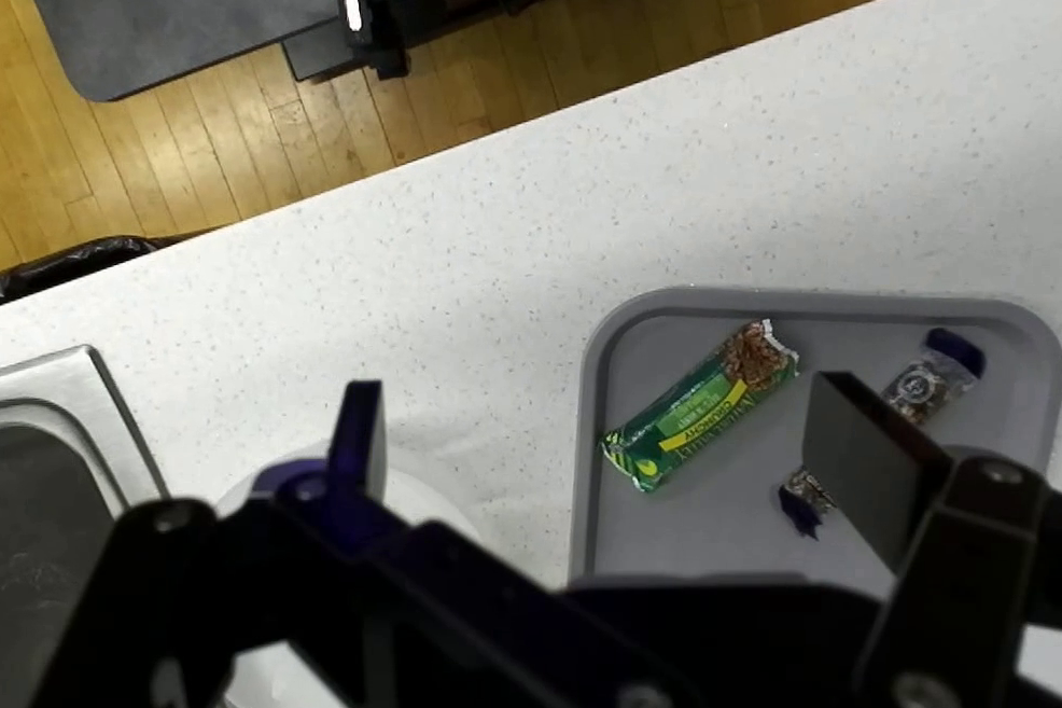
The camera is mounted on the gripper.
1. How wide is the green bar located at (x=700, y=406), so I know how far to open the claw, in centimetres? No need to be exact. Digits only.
4
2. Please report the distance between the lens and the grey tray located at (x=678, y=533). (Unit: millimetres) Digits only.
552
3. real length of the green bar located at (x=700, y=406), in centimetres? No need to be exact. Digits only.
13
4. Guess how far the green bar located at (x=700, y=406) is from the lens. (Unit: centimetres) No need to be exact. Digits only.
50
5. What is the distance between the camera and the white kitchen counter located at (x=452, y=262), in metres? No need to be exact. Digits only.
0.52
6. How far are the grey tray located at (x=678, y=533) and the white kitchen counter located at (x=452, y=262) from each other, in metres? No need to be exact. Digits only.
0.25
